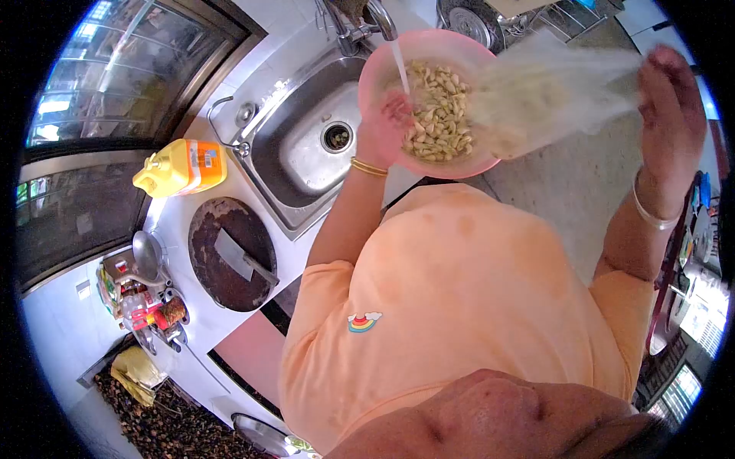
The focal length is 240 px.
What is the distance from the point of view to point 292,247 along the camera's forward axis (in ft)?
2.079

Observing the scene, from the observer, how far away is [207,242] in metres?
0.637

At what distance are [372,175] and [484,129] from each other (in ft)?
0.642

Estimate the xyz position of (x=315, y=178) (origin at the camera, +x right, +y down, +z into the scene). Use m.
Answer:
(-0.207, -0.177, 0.764)

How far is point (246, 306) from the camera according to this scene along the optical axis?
0.683 meters

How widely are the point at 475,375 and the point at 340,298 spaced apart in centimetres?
21.0

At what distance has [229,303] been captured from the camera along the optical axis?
0.690 metres

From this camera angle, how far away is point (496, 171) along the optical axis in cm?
132.6

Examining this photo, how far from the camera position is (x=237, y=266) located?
0.630 meters

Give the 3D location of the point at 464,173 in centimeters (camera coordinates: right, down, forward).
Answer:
(17.8, -11.6, 44.2)

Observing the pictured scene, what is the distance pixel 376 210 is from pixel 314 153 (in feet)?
1.556

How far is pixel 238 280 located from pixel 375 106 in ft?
2.111

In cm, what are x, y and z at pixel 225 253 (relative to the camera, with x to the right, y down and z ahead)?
(-47.8, 7.0, 62.9)

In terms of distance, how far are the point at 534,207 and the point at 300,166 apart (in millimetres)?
1390

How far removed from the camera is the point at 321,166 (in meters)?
0.755

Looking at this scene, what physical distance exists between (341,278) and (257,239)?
0.414 metres

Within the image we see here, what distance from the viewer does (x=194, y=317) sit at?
33.79 inches

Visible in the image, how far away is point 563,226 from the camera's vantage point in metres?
1.130
